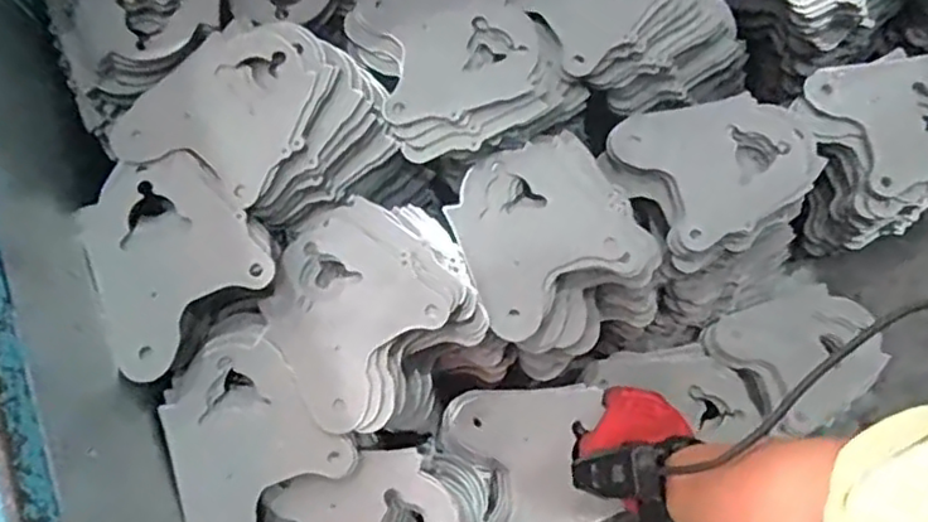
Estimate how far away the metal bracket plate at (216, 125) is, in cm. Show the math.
Edges: (111, 150), (317, 39)
Actual size ≈ 19.1 cm
Size in pixels = √((317 - 111)² + (150 - 39)²) = 234 px
Focal length ≈ 740 px
Distance = focal length · actual size / size in pixels = 740 · 19.1 / 234 = 60.4 cm
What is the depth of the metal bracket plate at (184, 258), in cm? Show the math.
Edges: (116, 363), (265, 233)
Actual size ≈ 15.3 cm
Size in pixels = √((265 - 116)² + (363 - 233)²) = 198 px
Distance = focal length · actual size / size in pixels = 740 · 15.3 / 198 = 57.2 cm
